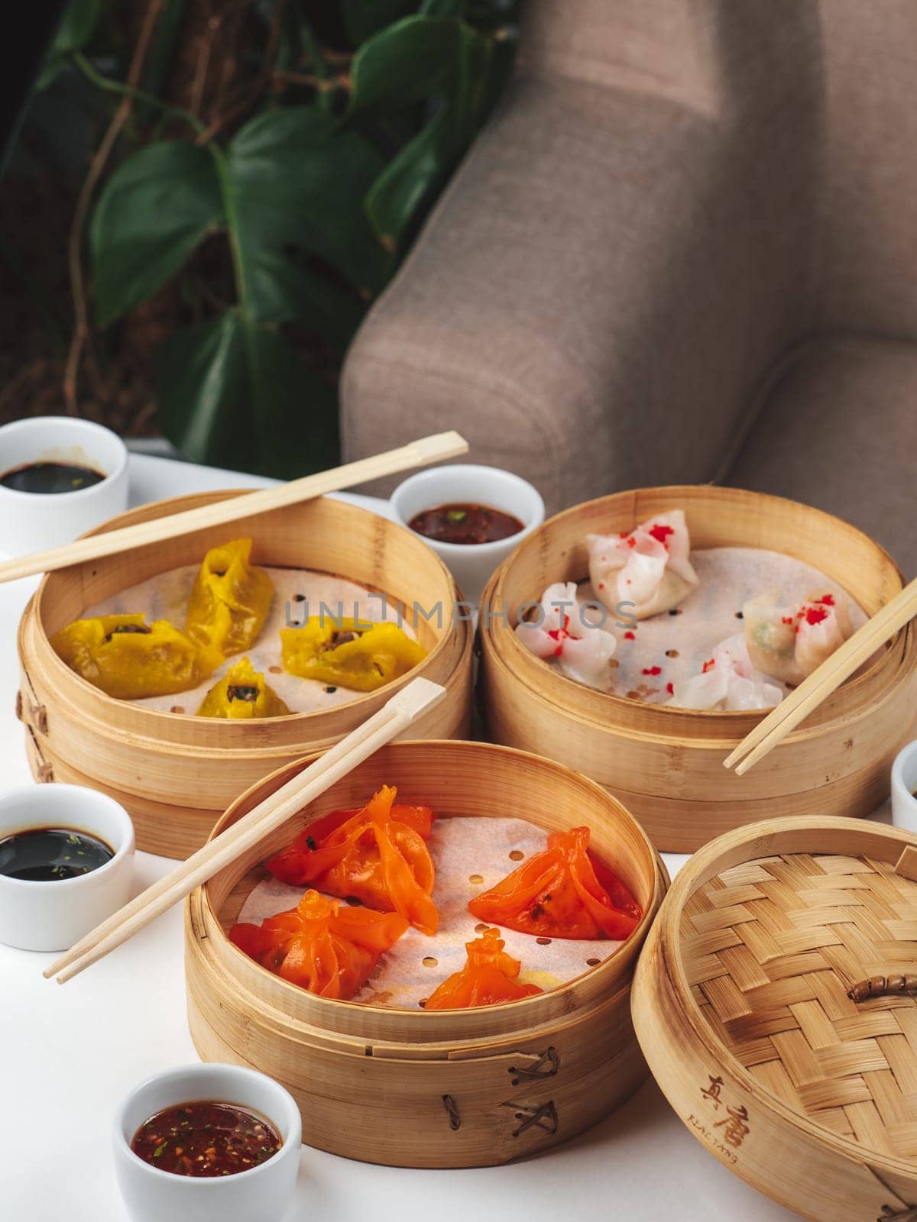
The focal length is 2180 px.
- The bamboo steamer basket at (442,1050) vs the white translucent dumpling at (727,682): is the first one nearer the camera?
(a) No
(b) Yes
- b
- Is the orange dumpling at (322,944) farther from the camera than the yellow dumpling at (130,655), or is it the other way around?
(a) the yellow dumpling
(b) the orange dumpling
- a
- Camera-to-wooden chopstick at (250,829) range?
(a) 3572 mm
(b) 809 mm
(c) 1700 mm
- b
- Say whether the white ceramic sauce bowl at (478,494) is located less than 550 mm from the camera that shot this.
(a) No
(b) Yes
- a
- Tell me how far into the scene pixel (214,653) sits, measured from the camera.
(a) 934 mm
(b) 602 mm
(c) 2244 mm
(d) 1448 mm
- a
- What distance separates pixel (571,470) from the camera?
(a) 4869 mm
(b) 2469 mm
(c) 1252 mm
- c
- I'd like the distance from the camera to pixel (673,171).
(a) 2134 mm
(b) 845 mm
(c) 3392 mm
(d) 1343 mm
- d
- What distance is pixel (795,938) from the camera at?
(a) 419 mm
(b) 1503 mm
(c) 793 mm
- c
